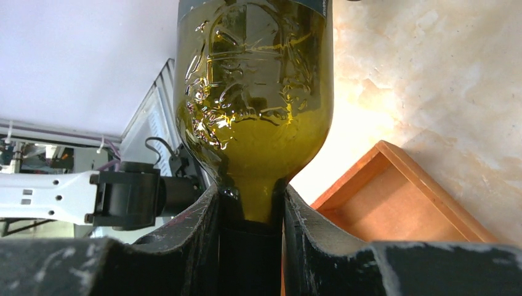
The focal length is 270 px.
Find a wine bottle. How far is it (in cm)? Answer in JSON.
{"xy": [255, 92], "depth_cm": 9.6}
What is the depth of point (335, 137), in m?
0.284
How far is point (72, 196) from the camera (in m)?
0.307
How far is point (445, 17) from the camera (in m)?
0.225
